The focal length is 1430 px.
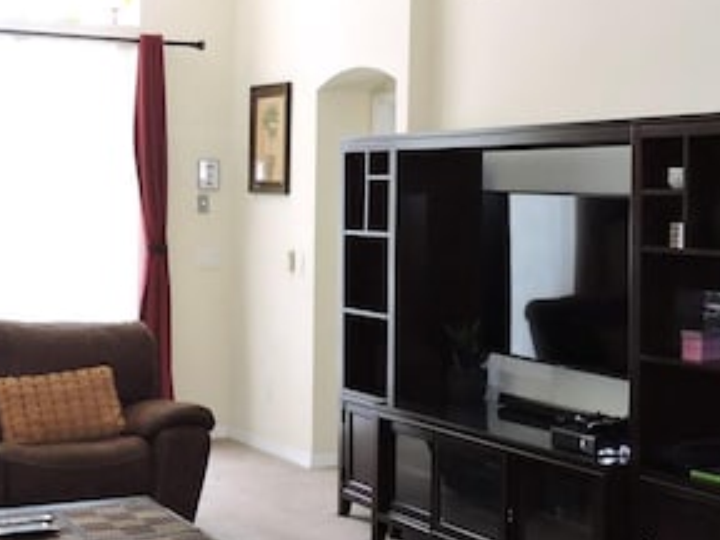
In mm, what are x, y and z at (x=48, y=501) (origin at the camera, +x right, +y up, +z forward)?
(-1251, -929, 5863)

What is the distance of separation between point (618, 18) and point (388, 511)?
2.28 metres

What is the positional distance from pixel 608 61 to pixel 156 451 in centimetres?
250

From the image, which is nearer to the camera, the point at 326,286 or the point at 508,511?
the point at 508,511

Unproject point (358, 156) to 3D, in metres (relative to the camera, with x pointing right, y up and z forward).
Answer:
(0.00, 0.53, 6.66)

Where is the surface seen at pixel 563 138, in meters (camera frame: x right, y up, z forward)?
(0.74, 0.48, 5.16)

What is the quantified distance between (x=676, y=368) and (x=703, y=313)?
21 cm

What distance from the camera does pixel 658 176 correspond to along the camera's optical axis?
193 inches

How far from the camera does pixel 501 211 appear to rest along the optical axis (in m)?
6.12

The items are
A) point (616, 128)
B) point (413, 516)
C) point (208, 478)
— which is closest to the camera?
point (616, 128)

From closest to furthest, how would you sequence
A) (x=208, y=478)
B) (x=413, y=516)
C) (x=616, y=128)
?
1. (x=616, y=128)
2. (x=413, y=516)
3. (x=208, y=478)

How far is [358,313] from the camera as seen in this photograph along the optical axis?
6.61m

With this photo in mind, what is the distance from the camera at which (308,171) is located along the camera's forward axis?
25.6ft

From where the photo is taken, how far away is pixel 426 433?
19.3ft

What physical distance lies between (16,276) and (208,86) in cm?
160

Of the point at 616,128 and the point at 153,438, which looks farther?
the point at 153,438

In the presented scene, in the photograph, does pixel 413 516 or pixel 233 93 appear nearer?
pixel 413 516

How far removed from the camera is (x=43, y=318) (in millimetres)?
8109

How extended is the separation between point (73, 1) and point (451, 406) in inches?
142

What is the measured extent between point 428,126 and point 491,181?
651 mm

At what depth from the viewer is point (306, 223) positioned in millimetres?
7812

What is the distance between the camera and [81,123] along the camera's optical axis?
8.19 meters

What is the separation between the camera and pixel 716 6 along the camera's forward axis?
16.8 feet
